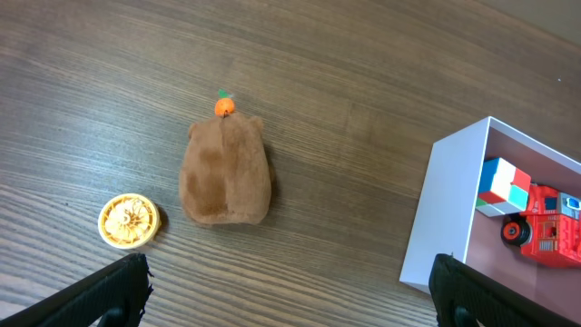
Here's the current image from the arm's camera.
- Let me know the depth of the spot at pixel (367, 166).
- about 36.8cm
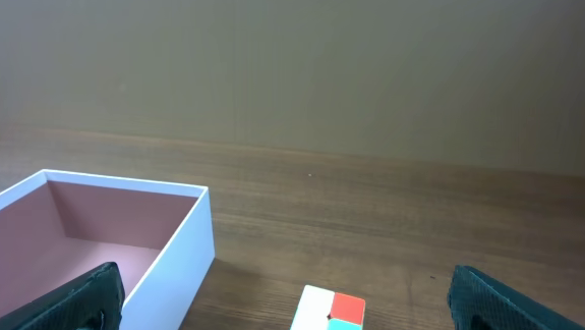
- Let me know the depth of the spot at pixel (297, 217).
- about 44.6cm
